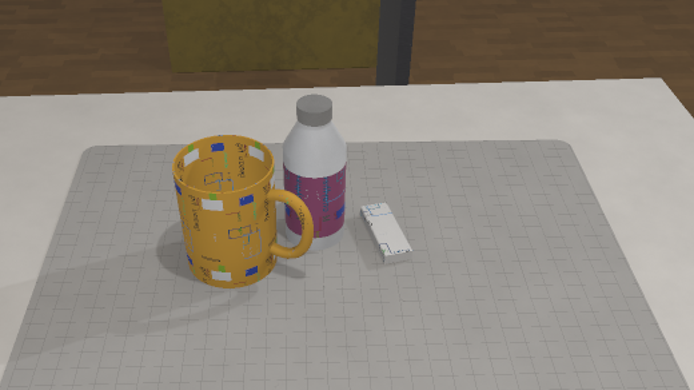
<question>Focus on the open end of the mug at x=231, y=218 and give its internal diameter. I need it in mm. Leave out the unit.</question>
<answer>80</answer>
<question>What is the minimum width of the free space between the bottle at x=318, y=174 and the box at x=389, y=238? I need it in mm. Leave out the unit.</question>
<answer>21</answer>
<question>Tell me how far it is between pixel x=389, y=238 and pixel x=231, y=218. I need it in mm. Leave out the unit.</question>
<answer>160</answer>
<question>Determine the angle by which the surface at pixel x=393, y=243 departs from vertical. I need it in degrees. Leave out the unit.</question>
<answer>90</answer>
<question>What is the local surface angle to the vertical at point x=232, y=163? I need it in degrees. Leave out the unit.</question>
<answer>0</answer>
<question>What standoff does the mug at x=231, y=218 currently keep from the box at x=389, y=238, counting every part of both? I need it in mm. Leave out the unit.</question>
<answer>74</answer>
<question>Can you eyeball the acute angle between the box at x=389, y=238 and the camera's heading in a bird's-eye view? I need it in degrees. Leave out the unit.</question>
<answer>18</answer>
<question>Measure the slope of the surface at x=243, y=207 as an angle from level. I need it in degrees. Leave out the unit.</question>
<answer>90</answer>
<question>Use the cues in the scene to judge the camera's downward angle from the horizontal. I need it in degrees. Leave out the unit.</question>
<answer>38</answer>
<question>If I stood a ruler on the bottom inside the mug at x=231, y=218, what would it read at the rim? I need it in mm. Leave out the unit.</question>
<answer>103</answer>
